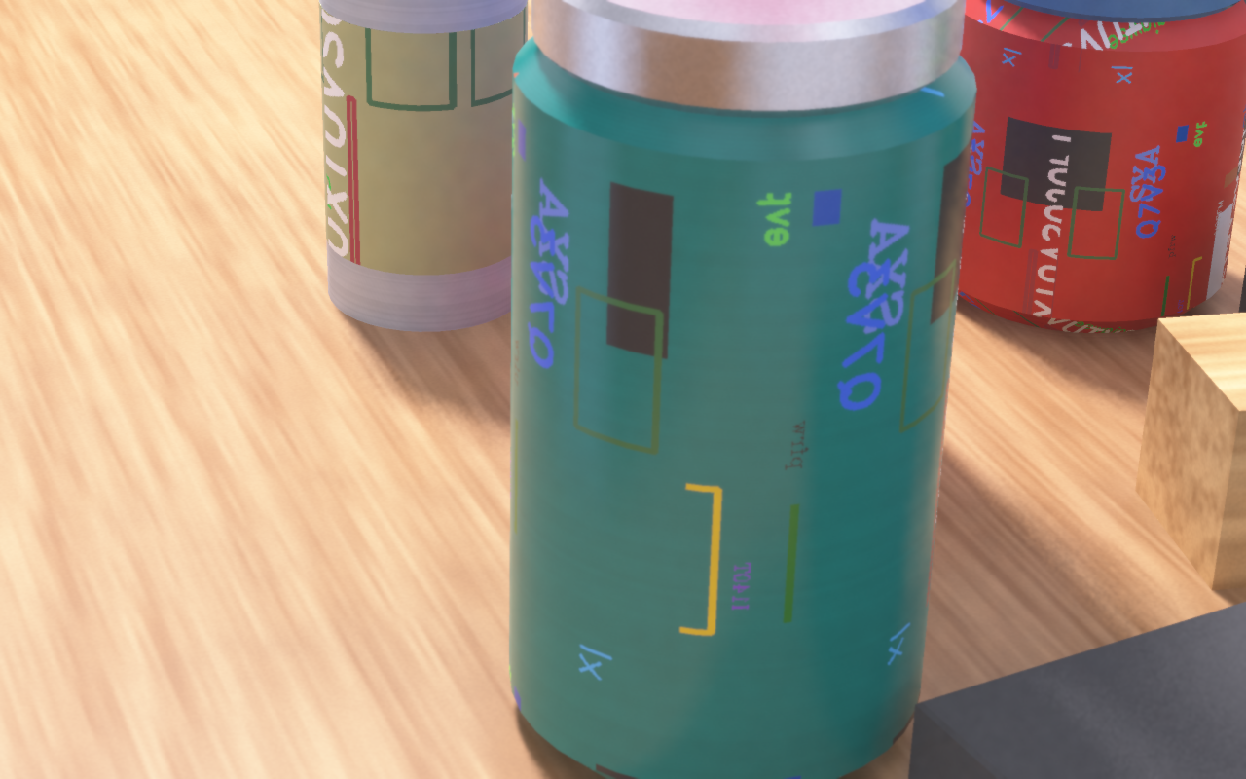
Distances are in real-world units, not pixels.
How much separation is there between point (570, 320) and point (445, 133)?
0.187 metres

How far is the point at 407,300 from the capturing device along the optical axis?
61.9 centimetres

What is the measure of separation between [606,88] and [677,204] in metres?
0.021

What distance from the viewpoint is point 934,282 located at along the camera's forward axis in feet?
1.393

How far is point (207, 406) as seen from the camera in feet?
1.924

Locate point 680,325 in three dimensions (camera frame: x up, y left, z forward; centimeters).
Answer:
(1.0, -0.9, 41.1)

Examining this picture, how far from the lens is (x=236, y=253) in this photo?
0.659 meters

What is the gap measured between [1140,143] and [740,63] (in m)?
0.233

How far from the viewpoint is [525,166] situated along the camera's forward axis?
42.3 centimetres

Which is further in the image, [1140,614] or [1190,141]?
[1190,141]

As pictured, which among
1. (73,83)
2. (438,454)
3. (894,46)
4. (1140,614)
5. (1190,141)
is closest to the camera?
(894,46)

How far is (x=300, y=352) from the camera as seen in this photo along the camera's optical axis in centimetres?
61.2

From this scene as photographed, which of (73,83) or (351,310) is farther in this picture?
(73,83)

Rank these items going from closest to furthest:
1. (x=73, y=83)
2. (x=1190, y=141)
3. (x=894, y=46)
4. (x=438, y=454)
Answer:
1. (x=894, y=46)
2. (x=438, y=454)
3. (x=1190, y=141)
4. (x=73, y=83)

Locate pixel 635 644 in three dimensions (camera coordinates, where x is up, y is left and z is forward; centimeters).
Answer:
(-4.3, -0.2, 44.1)

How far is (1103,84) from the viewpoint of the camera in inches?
23.44

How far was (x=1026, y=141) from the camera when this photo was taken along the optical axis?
60.8 centimetres

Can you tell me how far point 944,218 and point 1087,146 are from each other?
19.3cm

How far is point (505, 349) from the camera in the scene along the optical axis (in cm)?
61.6

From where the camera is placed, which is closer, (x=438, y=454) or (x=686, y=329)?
(x=686, y=329)

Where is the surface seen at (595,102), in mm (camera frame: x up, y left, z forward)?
(45, 4, 407)

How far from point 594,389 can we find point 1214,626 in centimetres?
13.2

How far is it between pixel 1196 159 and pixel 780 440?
8.97 inches
